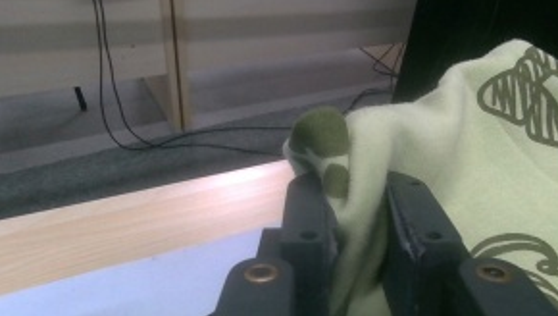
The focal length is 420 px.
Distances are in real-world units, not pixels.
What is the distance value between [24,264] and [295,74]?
1.726 meters

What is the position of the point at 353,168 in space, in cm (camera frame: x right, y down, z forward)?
(1.7, 0.3, 9.7)

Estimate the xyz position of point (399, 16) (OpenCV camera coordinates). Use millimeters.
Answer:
(494, -578, 1696)

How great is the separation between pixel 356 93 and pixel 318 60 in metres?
0.324

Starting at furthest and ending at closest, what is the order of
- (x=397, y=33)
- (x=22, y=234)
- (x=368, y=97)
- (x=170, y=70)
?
1. (x=368, y=97)
2. (x=397, y=33)
3. (x=170, y=70)
4. (x=22, y=234)

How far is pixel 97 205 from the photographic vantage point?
15.19 inches

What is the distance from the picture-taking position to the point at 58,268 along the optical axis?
329 mm

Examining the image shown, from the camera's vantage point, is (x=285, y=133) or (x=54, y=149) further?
(x=285, y=133)

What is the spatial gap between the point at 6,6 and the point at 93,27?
7.55 inches

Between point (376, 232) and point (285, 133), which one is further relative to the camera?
point (285, 133)

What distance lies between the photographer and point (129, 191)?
4.196ft

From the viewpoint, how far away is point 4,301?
0.927ft

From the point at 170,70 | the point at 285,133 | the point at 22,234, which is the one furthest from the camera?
the point at 285,133

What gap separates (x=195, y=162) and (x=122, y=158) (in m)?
0.231

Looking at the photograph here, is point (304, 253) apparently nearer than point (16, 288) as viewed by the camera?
Yes

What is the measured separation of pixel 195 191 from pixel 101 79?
101.1cm

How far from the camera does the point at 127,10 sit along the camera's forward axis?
121.2 centimetres

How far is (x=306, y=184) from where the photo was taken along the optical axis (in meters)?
0.100

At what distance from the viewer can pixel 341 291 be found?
9.0 centimetres

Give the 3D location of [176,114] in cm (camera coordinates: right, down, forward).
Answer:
(-35.5, -14.9, 149.4)

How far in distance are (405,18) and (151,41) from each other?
1021 millimetres

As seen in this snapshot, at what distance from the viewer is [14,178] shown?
128.1 centimetres

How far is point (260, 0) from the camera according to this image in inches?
54.92
